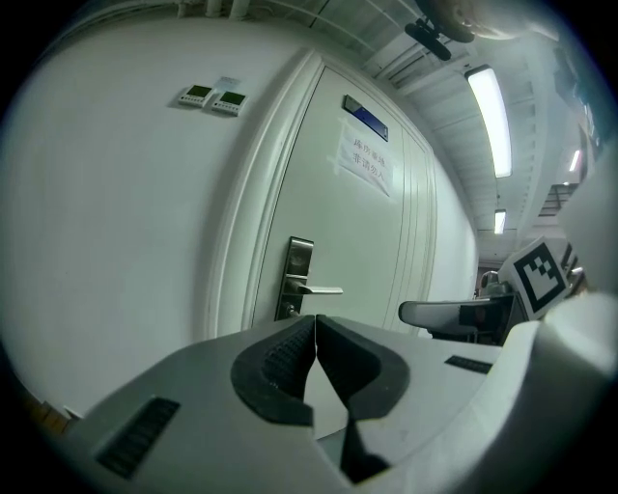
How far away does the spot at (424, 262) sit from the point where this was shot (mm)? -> 737 mm
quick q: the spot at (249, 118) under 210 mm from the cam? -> nope
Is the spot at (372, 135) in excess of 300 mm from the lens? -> yep
